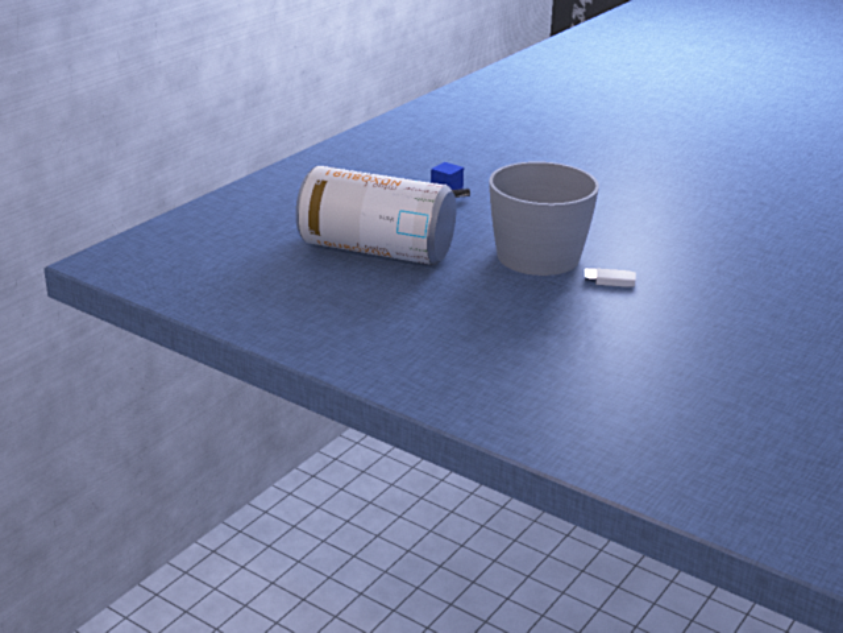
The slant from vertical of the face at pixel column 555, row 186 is 7 deg.
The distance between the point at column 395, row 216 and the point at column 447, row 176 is 16 cm.
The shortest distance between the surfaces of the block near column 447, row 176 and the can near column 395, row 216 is 10 cm.
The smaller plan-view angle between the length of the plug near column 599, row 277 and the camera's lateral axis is 8 deg.
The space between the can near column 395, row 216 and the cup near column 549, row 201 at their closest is 3 cm.
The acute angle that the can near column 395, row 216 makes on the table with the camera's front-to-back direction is 71 deg.
